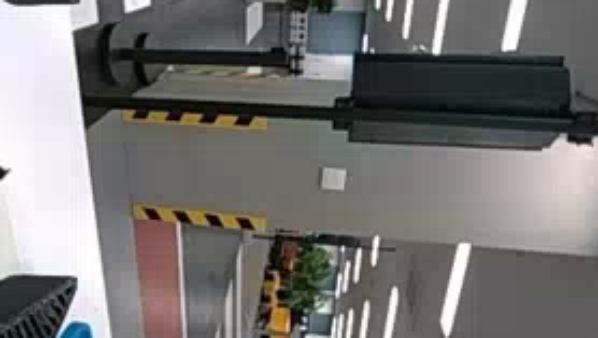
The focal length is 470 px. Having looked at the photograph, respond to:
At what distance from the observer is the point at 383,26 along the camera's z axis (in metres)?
10.550

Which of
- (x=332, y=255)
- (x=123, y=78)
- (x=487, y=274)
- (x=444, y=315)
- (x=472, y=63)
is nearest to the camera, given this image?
(x=472, y=63)

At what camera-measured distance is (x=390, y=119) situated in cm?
162.6

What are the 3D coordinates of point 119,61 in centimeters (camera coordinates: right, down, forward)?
(-94.7, -56.6, 234.1)

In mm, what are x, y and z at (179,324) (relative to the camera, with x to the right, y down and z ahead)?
(-1046, 1351, 4048)

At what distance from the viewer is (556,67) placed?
1639mm

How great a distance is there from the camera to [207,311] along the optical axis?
5.239 meters

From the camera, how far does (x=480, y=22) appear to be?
4922 millimetres

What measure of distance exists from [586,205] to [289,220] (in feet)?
5.034

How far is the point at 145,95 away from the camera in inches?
102.37

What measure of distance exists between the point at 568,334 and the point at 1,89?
3.538 meters

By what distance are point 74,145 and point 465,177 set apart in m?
2.298

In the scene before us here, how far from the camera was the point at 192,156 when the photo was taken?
2552 mm

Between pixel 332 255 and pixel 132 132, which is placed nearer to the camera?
pixel 132 132

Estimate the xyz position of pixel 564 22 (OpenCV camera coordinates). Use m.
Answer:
(1.825, -1.017, 3.346)

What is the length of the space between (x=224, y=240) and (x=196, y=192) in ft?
10.965

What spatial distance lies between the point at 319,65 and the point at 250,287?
23.819 ft

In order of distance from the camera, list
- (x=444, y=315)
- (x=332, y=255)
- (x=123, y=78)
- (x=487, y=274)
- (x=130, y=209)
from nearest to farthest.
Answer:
(x=123, y=78)
(x=130, y=209)
(x=487, y=274)
(x=444, y=315)
(x=332, y=255)

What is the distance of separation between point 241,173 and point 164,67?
3.602 feet

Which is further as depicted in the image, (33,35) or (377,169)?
(377,169)

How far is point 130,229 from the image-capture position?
8.955 feet

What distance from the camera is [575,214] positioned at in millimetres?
2576

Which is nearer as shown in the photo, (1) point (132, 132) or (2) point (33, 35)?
(2) point (33, 35)
